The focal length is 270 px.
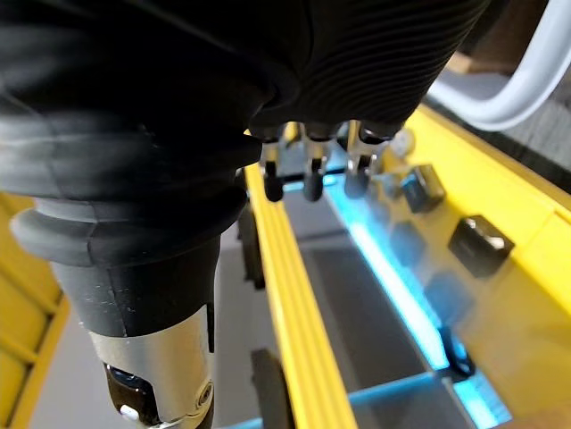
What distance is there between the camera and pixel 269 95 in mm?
64

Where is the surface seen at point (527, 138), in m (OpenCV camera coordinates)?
(0.609, -0.212, 0.655)

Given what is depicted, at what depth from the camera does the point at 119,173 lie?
0.052 meters

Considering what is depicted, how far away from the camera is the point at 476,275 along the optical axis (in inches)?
23.81

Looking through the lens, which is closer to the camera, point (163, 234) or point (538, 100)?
point (163, 234)

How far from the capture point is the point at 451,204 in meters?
0.645

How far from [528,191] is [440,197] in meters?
0.193

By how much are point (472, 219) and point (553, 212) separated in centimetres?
15.3

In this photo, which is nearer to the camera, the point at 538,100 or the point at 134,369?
the point at 134,369

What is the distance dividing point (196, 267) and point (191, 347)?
0.028 metres

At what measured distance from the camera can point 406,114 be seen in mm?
90

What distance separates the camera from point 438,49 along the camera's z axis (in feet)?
0.202

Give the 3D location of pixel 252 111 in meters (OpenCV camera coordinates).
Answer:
(-0.006, -0.027, 0.065)

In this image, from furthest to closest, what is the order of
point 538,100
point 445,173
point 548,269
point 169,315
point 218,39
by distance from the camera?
1. point 445,173
2. point 548,269
3. point 538,100
4. point 169,315
5. point 218,39

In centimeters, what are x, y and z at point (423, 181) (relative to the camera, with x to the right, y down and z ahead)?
(37.6, -11.4, 70.1)

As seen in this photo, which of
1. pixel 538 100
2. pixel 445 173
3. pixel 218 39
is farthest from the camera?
pixel 445 173

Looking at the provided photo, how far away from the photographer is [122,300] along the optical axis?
0.219 feet

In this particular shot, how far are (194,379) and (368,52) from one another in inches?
4.13

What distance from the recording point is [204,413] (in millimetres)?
109

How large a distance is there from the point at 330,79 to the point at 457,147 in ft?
2.225

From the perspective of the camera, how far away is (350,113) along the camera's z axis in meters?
0.082

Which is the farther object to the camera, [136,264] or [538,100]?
[538,100]

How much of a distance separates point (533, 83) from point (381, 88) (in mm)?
236
